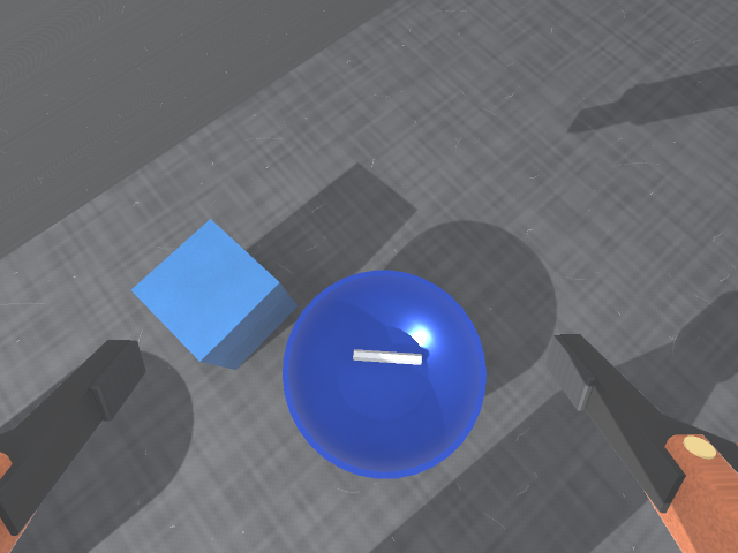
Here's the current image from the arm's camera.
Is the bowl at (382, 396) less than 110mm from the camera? No.
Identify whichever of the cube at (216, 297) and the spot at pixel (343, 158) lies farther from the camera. The spot at pixel (343, 158).
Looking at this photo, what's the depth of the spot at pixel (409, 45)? ~305mm.
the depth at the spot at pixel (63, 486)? ~214mm.
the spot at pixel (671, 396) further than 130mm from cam Yes.
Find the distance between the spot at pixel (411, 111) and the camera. ~286mm.
